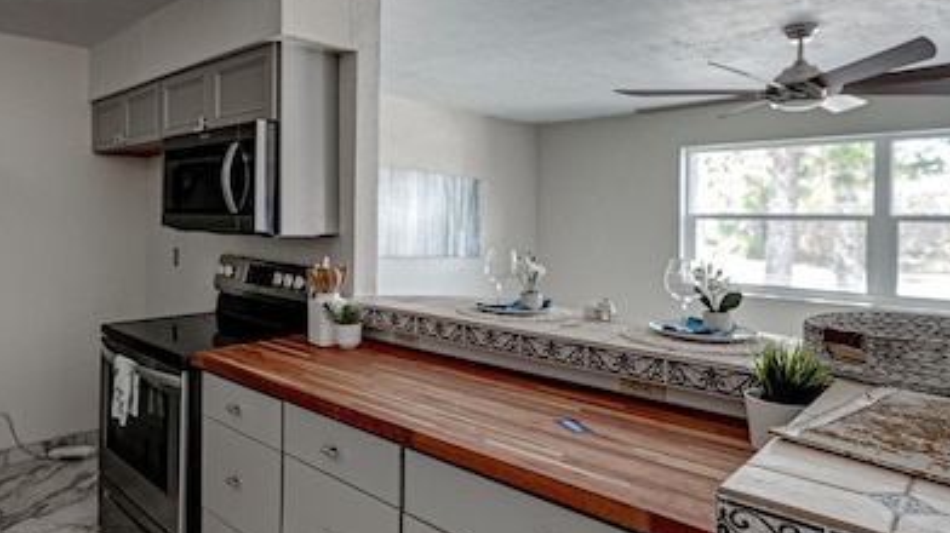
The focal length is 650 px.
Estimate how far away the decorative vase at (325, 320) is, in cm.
238.1
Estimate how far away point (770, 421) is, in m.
1.296
